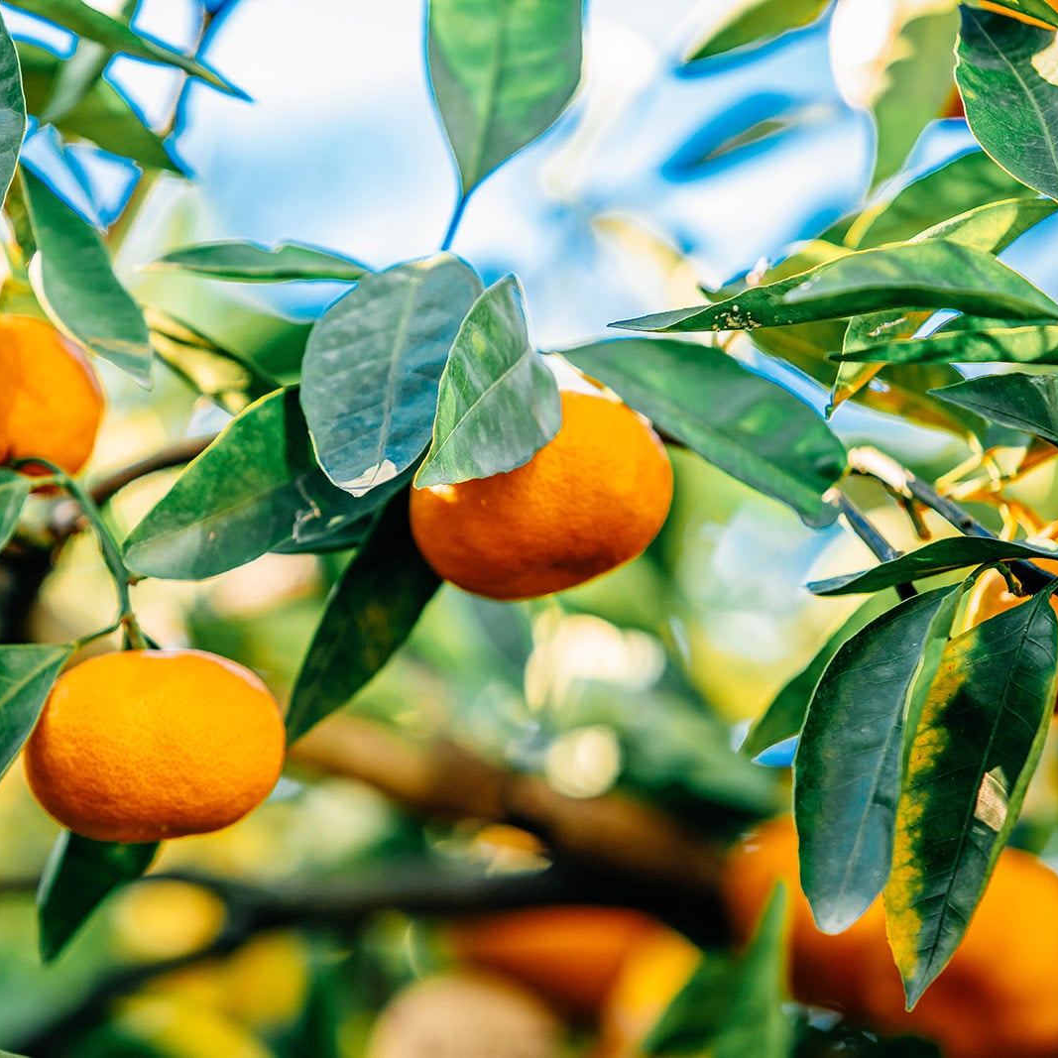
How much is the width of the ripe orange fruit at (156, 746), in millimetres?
63
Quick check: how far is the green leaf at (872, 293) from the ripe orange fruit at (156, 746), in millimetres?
191
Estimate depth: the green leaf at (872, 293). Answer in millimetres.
278
